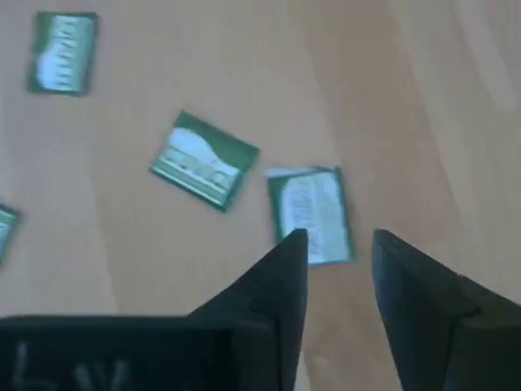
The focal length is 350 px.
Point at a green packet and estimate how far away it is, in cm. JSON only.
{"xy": [311, 210], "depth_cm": 18.3}
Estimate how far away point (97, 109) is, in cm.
20.6
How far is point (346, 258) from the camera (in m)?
0.179
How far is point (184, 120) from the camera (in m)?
0.198
